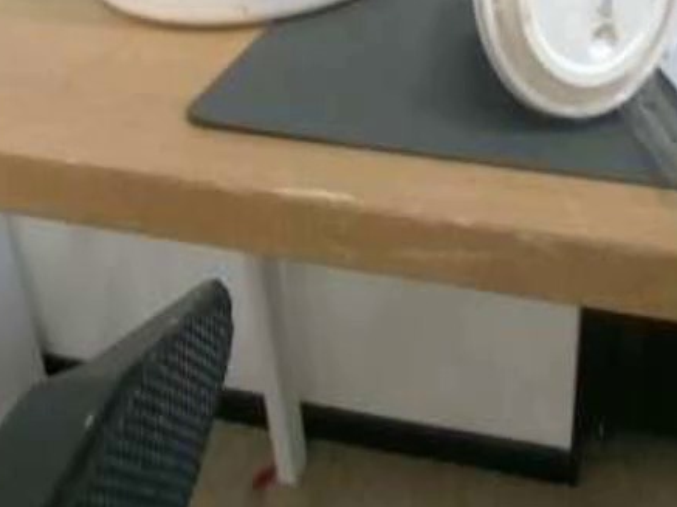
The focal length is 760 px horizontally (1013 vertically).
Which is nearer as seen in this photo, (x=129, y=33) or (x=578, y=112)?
(x=578, y=112)

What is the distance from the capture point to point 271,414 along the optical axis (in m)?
1.16

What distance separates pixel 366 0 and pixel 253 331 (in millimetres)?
822

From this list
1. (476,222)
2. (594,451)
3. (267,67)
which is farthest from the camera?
(594,451)

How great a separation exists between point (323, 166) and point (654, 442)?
103.2 cm

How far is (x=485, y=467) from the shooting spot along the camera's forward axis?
1.17 meters

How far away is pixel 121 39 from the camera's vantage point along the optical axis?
1.389ft

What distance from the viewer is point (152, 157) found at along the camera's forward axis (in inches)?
12.79

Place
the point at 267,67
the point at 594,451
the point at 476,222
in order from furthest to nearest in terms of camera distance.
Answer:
the point at 594,451 > the point at 267,67 > the point at 476,222

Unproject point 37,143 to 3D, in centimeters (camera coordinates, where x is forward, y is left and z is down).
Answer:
(34.4, 12.4, -3.5)

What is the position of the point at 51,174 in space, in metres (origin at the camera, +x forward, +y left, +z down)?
(0.334, 0.115, -0.025)

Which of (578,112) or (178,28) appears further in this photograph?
(178,28)

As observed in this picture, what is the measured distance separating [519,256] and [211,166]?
127 mm

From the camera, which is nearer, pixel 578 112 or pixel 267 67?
pixel 578 112

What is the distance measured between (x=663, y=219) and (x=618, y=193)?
0.02m

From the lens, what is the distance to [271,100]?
0.35 m

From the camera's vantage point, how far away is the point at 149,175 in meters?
0.32

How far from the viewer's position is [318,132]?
324mm

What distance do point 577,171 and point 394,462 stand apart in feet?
3.14

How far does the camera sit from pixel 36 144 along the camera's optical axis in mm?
341

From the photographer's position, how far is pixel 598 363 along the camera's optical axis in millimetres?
1213

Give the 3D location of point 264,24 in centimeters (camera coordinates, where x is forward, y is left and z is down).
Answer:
(42.5, 3.9, -9.5)
